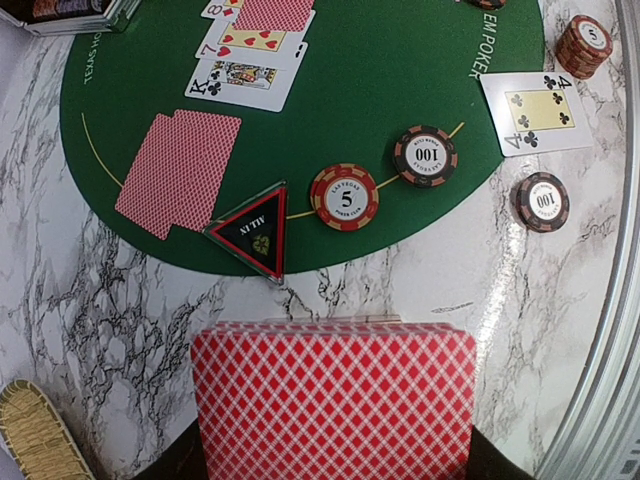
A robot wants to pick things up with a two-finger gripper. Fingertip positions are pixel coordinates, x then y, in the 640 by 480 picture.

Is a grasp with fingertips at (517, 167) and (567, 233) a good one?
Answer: Yes

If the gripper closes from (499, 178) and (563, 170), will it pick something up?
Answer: No

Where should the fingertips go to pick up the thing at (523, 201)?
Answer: [[526, 159], [553, 246]]

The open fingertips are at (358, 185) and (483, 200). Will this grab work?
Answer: No

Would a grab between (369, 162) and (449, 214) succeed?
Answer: No

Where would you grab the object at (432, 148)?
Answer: [[381, 139], [464, 184]]

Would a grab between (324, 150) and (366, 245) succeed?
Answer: Yes

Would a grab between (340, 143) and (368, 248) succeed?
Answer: Yes

